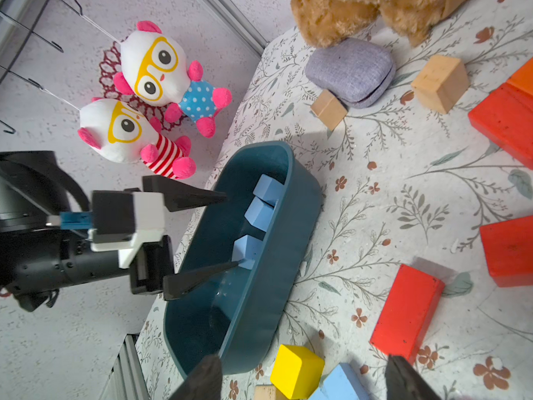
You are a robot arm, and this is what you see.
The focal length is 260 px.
If only the light blue building block @ (269, 190) can be moved, which way, right or left, should it go in the camera image to line up with the gripper? Answer: right
Would shifting the gripper slightly leftward, as seen by the camera, bring it nearer to the light blue building block @ (269, 190)? Answer: yes
